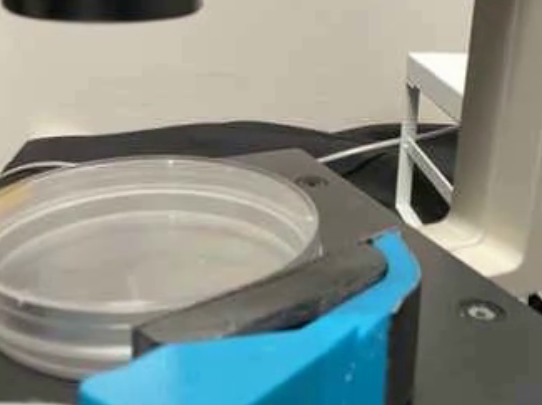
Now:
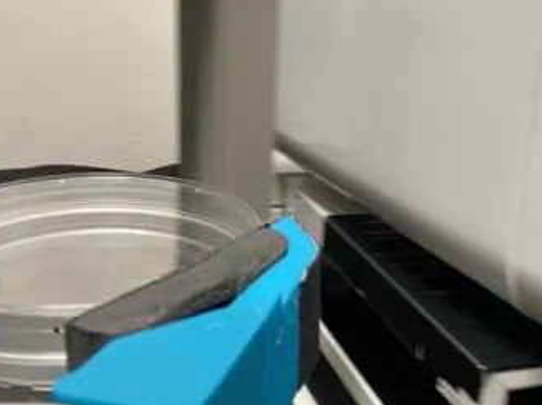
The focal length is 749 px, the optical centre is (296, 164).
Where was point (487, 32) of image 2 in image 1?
out of view
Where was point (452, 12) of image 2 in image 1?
out of view
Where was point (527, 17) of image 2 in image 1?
out of view
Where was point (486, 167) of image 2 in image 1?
out of view
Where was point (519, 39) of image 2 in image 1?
out of view
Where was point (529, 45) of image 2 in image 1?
out of view
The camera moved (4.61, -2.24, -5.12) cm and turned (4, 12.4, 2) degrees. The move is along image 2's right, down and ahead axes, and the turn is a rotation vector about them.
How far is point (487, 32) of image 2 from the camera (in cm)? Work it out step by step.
Same point in image 1: out of view, so can't triangulate
Depth ≈ 31.0 cm
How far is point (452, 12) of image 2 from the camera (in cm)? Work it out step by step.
Same point in image 1: out of view, so can't triangulate
Depth ≈ 33.1 cm
